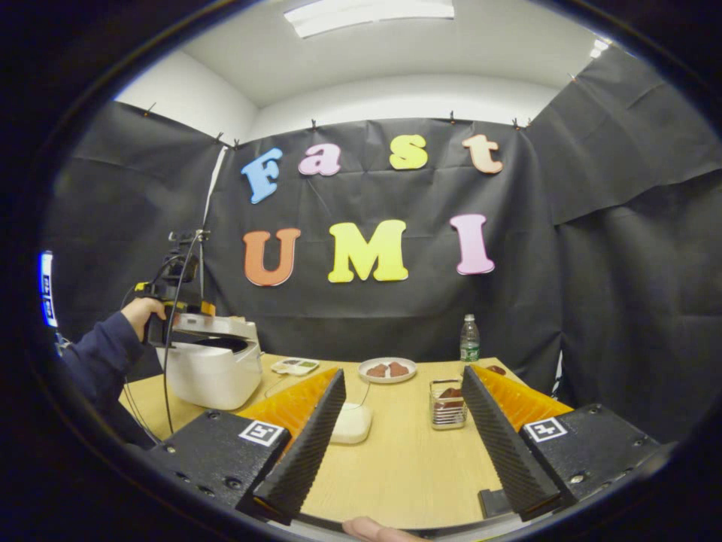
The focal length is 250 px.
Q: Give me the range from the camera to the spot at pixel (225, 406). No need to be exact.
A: 40 centimeters.
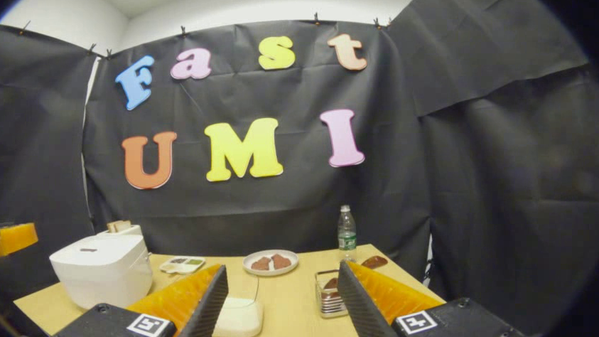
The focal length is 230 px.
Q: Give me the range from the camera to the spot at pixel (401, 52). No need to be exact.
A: 106 centimeters.
